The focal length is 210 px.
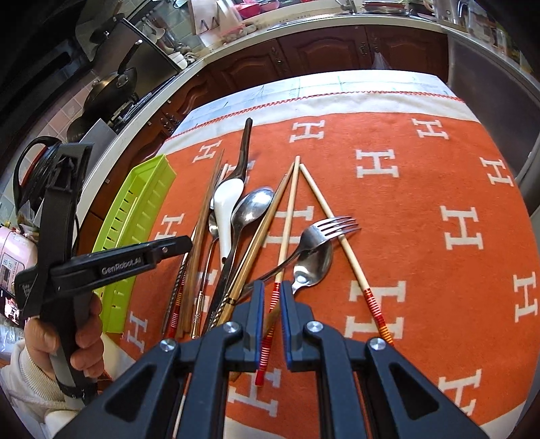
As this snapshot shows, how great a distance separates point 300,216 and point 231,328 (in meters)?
0.138

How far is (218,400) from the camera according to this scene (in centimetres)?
4.5

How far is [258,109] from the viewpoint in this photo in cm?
33.4

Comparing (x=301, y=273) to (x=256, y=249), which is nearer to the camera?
(x=301, y=273)

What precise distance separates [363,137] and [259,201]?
0.492ft

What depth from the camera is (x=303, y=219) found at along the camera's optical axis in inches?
7.63

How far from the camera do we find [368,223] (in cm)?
16.7

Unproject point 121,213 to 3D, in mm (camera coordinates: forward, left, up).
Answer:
(317, 283, 36)

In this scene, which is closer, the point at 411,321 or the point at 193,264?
the point at 411,321

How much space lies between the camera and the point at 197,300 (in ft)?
0.615

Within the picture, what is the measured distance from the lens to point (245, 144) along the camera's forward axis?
24.0 centimetres

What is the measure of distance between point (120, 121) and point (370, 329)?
0.819m

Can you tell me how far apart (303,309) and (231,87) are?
41.33 inches

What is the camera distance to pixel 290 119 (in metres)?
0.281

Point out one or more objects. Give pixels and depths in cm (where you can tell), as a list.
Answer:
- orange cloth [421,209]: 15.2 cm
- red-striped chopstick [266,342]

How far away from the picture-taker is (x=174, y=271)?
224 mm

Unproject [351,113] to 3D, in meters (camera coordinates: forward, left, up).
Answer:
(0.244, -0.115, 0.171)
